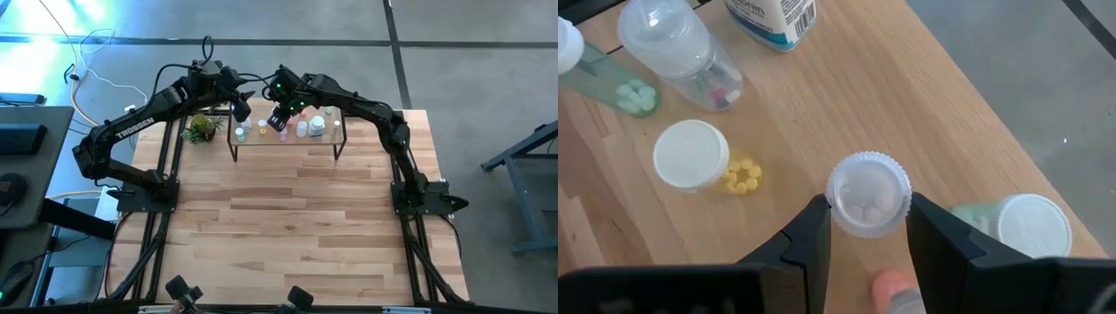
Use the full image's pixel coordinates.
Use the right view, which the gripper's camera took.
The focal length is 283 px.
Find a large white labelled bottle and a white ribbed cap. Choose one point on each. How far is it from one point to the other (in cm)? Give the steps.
Large white labelled bottle: pixel (772, 15), depth ~ 14.9 cm
White ribbed cap: pixel (868, 194), depth ~ 9.9 cm
Offset in the image plane ~ 9.9 cm
Depth offset = 14.9 - 9.9 = 5.0 cm
Straight-line distance = sqrt(offset in the image plane**2 + depth offset**2) = sqrt(9.9**2 + 5.0**2) = 11.1 cm
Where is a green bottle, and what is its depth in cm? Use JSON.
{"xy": [1019, 224], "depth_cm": 10.0}
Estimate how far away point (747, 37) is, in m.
0.185
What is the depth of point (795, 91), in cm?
17.8
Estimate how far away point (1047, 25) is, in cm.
131.4
